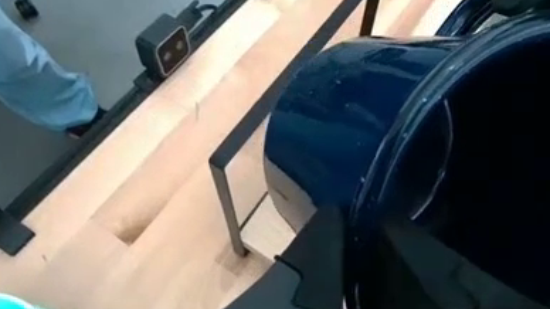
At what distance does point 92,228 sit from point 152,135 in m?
0.103

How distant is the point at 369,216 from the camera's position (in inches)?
3.58

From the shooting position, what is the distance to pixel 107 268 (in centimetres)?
40.2

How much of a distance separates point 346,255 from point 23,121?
148.6cm

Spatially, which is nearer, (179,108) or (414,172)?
(414,172)

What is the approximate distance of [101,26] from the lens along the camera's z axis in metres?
1.557

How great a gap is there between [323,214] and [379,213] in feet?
0.038

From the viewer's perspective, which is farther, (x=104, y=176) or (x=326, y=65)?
(x=104, y=176)

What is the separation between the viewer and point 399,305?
0.247ft

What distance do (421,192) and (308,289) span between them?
4.33 inches

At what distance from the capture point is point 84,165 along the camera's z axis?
0.442 metres

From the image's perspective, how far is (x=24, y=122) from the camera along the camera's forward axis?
1.374m

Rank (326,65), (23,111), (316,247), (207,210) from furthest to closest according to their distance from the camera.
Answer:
(23,111) > (207,210) > (326,65) > (316,247)

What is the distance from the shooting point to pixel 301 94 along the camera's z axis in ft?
0.466

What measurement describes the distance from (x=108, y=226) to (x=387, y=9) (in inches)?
15.74

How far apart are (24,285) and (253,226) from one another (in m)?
0.194

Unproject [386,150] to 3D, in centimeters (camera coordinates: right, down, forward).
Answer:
(2.2, -0.1, 8.7)

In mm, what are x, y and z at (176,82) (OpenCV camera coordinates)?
(-102, -75, 488)

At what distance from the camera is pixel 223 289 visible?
399 millimetres

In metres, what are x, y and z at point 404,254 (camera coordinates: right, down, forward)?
(0.022, 0.017, 0.075)

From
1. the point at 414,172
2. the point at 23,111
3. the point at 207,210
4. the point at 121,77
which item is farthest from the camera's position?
the point at 121,77

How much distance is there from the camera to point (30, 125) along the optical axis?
4.489ft

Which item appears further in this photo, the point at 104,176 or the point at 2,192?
the point at 2,192
